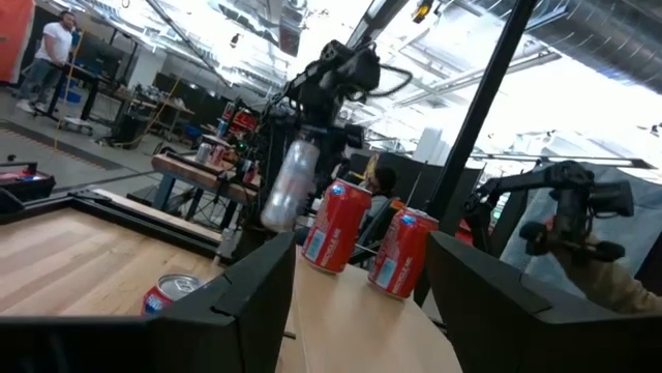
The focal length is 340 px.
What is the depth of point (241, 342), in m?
0.061
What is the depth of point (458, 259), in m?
0.083
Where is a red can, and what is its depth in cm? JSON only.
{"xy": [345, 203], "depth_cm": 44.4}
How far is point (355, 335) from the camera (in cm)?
30.7
